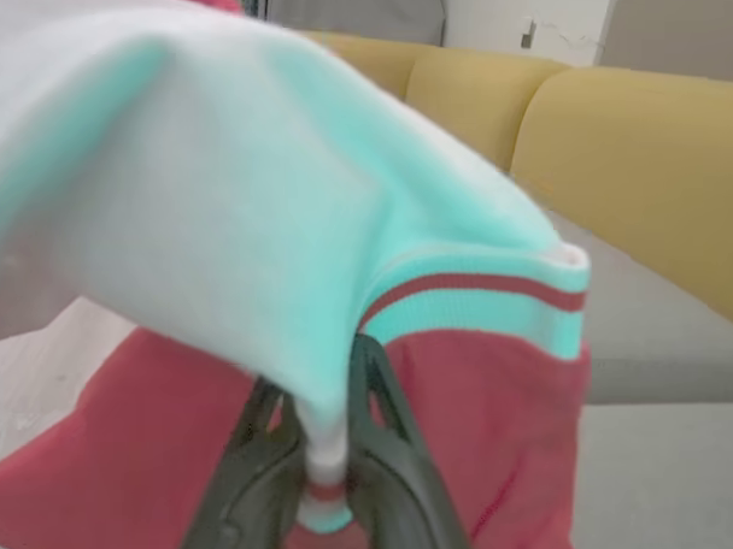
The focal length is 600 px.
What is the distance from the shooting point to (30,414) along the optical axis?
1.049 meters

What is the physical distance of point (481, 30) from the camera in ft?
9.850

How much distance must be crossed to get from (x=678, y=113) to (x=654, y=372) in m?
0.633

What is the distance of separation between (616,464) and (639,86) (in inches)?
42.38

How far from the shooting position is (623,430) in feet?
1.975

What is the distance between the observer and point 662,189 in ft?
3.999

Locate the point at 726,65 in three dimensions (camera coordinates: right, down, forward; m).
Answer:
(0.841, -0.491, 1.450)

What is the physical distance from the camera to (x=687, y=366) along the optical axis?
0.818 meters

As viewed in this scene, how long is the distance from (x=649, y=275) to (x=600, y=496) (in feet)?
2.168

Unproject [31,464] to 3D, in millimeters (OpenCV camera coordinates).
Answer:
(-76, 43, 132)

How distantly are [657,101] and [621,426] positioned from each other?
90.9 cm

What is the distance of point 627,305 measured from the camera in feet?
2.993

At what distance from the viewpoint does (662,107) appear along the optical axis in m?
1.254

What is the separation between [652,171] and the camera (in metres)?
1.253

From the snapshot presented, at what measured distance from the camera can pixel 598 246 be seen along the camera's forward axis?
3.829ft

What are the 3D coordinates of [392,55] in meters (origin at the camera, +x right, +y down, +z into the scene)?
(0.126, -1.064, 2.922)
